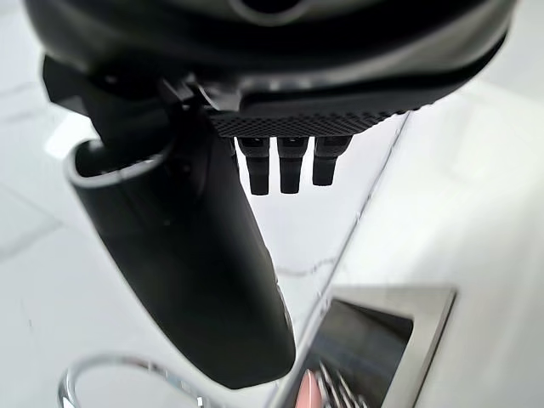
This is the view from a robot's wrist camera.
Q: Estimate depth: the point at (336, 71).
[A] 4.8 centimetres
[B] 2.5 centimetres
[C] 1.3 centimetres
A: A
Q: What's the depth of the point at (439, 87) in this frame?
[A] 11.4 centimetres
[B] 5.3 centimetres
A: B
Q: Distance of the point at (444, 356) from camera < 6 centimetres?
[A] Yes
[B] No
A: B
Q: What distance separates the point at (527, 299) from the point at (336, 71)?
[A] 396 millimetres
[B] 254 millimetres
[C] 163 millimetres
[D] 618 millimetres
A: C
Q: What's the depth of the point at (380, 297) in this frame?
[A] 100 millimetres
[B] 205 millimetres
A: B
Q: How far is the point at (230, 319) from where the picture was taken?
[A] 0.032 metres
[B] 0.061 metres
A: B
